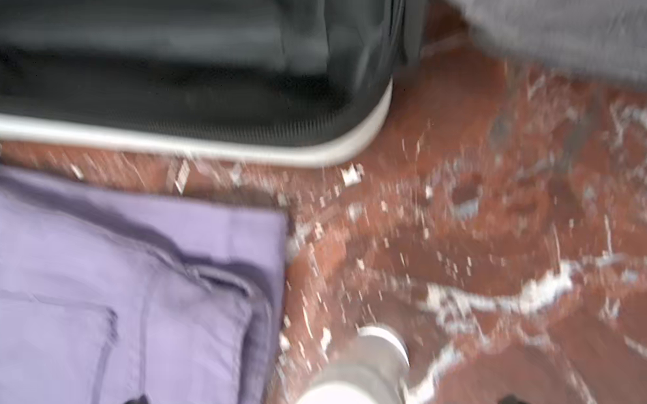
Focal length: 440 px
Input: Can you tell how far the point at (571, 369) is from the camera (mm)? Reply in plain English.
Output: Approximately 258 millimeters.
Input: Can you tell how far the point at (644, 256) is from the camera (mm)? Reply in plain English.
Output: Approximately 256 millimeters.
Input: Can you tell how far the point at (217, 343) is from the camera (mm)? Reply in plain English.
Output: Approximately 253 millimeters.
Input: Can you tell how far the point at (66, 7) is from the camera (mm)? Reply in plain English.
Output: Approximately 324 millimeters.
